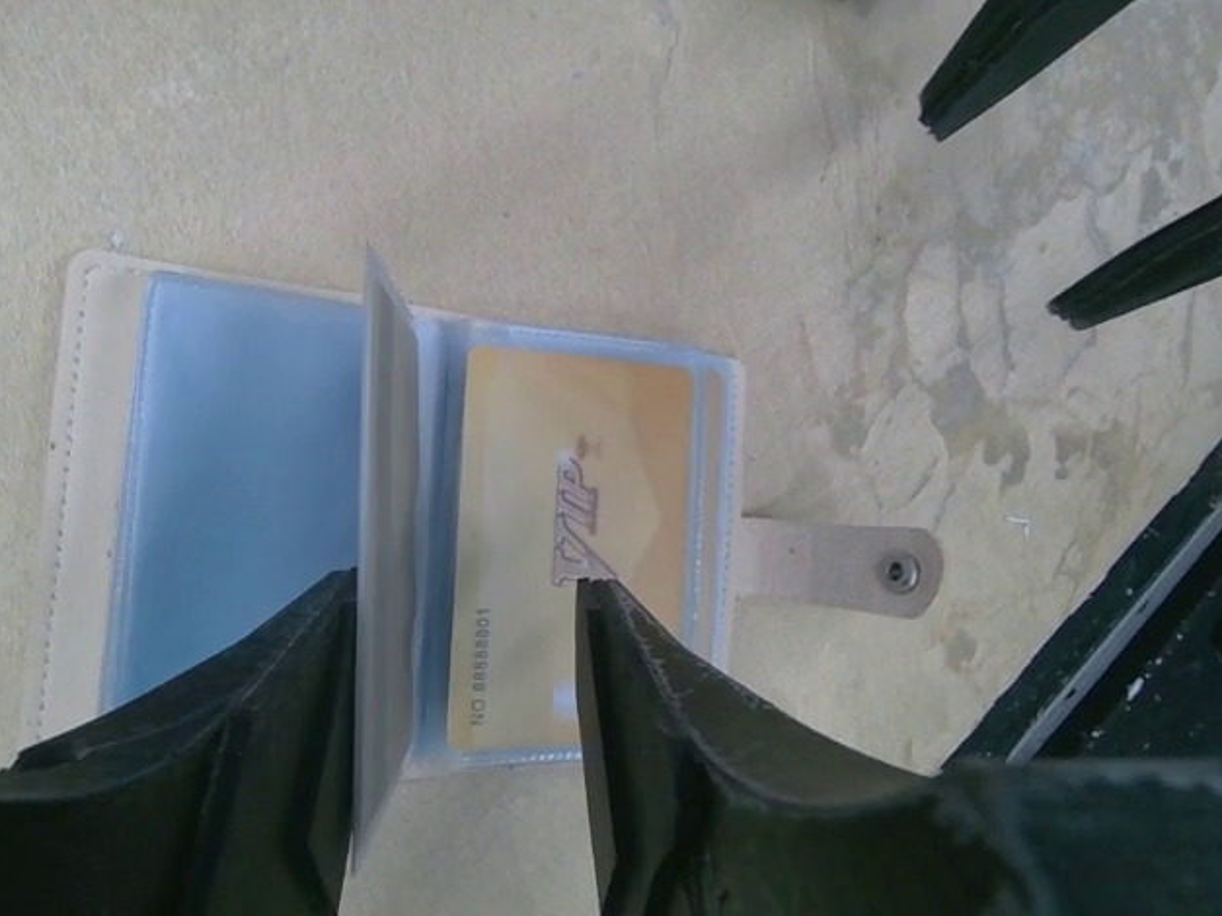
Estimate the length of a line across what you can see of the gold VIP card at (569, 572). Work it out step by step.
Actual size ≈ 8.7 cm
Opposite edges: (560, 747), (581, 358)
Size in the image = sqrt((581 - 560)^2 + (747 - 358)^2) = 390 px
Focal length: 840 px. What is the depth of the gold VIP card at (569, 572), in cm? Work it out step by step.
Distance = focal length * actual size / size in the image = 840 * 8.7 / 390 = 18.7 cm
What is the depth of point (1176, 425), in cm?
30.5
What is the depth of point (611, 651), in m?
0.106
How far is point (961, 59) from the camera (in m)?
0.146
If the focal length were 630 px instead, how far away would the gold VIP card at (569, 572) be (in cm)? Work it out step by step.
Distance = focal length * actual size / size in the image = 630 * 8.7 / 390 = 14.1 cm
